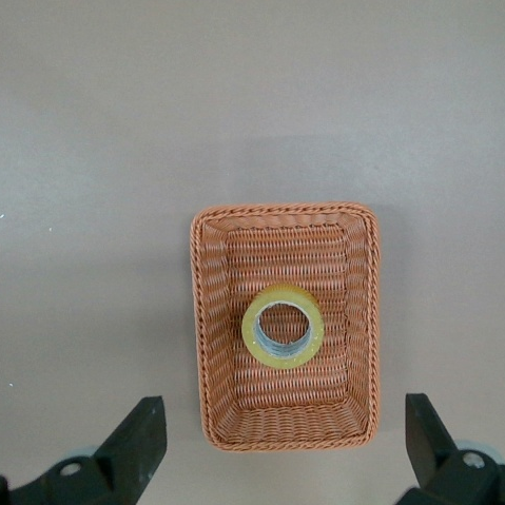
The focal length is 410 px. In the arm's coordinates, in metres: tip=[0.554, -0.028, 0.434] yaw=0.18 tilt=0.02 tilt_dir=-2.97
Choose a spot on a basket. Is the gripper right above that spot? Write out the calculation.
Basket: at (317, 247)
Where the gripper would land: (307, 261)
Error right in the image ≈ 0.016 m
Error up in the image ≈ 0.020 m
Image right, in the arm's axes = (cos(yaw), sin(yaw)) = (cos(0.18), sin(0.18)) = (0.984, 0.179)
Image up, in the arm's axes = (-sin(yaw), cos(yaw)) = (-0.179, 0.984)
Move = error right × image right + error up × image up = 0.016 × (0.984, 0.179) + 0.020 × (-0.179, 0.984) = (0.012, 0.023) m
Target = tip + move = (0.554, -0.028) + (0.012, 0.023) = (0.566, -0.005) m
Distance to move = √(0.012² + 0.023²) = 0.026 m
Lined up (within 0.02 m)? 0.026 ≥ 0.02, so no
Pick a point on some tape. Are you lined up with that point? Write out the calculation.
Tape: at (275, 354)
Where the gripper would land: (307, 261)
Error right in the image ≈ -0.045 m
Error up in the image ≈ -0.125 m
Image right, in the arm's axes = (cos(yaw), sin(yaw)) = (cos(0.18), sin(0.18)) = (0.984, 0.179)
Image up, in the arm's axes = (-sin(yaw), cos(yaw)) = (-0.179, 0.984)
Move = error right × image right + error up × image up = -0.045 × (0.984, 0.179) + (-0.125) × (-0.179, 0.984) = (-0.022, -0.131) m
Target = tip + move = (0.554, -0.028) + (-0.022, -0.131) = (0.532, -0.159) m
Distance to move = √((-0.022)² + (-0.131)²) = 0.133 m
Lined up (within 0.02 m)? 0.133 ≥ 0.02, so no
